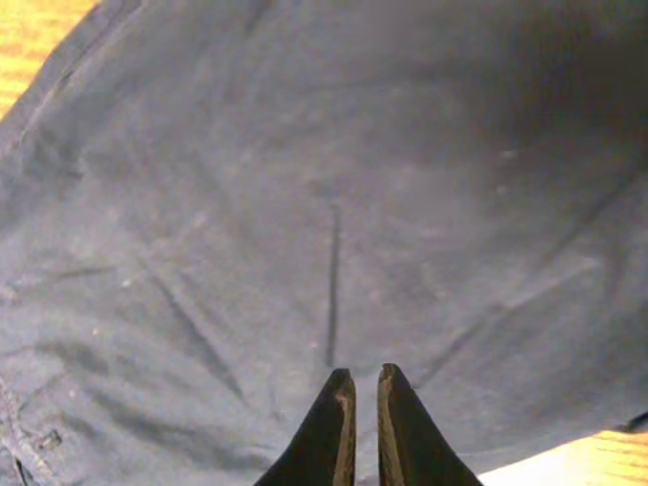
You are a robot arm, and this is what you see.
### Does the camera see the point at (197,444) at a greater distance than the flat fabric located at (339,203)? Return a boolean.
True

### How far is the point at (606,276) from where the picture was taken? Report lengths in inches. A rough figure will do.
7 in.

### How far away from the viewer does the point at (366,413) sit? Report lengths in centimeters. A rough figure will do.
21 cm.

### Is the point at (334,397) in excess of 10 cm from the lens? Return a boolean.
False

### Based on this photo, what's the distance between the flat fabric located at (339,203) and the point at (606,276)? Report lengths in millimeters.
118 mm.

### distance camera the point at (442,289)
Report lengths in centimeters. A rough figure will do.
19 cm.

